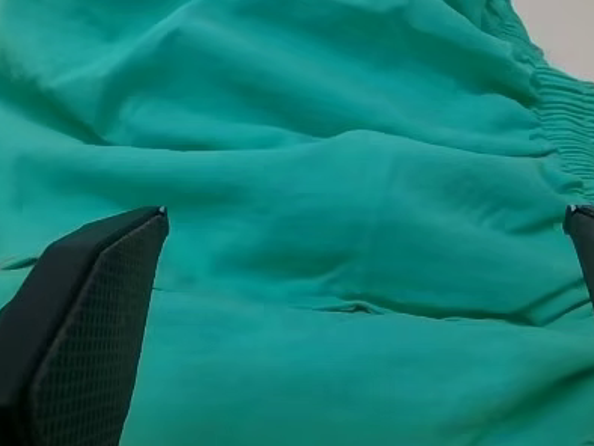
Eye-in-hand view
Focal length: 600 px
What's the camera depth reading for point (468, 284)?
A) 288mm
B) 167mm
B
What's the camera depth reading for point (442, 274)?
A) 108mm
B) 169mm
B
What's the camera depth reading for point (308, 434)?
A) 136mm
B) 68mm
A
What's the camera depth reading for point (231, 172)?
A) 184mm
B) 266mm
A
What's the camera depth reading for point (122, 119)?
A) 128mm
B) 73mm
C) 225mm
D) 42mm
C
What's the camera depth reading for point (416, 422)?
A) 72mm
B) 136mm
B
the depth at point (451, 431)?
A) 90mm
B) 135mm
B
